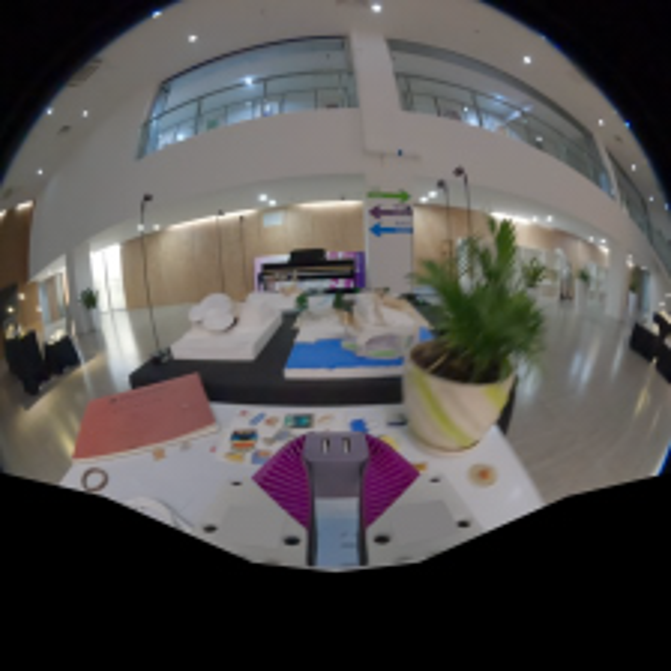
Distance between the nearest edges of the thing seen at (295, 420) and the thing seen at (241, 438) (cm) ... 5.9
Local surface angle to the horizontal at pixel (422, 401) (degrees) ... 86
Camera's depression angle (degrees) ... 19
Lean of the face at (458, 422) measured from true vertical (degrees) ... 6
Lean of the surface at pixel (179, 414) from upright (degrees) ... 89
